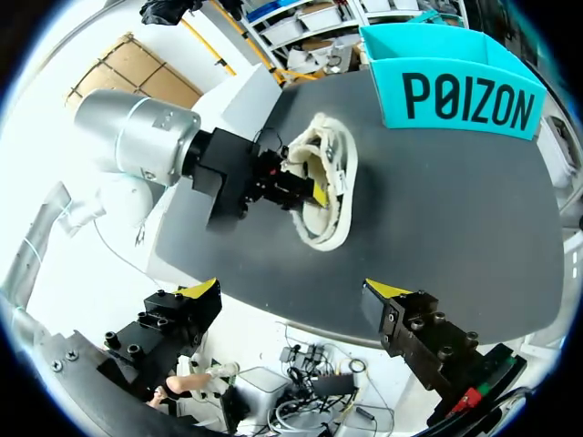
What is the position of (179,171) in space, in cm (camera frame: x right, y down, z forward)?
(-12.4, -4.9, 18.5)

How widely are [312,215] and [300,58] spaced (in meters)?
2.563

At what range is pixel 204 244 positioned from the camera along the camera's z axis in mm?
457

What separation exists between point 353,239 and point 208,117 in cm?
48.0

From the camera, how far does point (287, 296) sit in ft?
0.979

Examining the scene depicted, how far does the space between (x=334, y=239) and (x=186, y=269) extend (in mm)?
419

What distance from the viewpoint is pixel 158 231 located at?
981 mm

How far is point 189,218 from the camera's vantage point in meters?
0.544

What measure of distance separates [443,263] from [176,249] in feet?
2.174

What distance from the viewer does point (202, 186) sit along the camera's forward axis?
0.206 m

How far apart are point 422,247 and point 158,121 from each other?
0.362 m

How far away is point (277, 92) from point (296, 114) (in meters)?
0.183

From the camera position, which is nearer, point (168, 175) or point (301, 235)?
point (168, 175)

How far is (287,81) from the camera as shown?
2045 millimetres

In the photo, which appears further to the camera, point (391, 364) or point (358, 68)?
point (358, 68)

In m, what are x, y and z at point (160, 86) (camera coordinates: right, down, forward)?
(-1.076, -1.058, 1.037)

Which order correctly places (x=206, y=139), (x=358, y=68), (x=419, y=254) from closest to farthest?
(x=206, y=139) < (x=419, y=254) < (x=358, y=68)

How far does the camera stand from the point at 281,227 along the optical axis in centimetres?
36.0

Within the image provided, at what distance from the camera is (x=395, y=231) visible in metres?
0.255

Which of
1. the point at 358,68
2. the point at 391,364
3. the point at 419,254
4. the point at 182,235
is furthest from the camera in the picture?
the point at 358,68

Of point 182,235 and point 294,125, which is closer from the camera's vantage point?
point 294,125

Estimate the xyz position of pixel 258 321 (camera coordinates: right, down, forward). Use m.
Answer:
(-0.210, 0.670, 1.068)

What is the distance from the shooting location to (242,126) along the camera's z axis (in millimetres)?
473
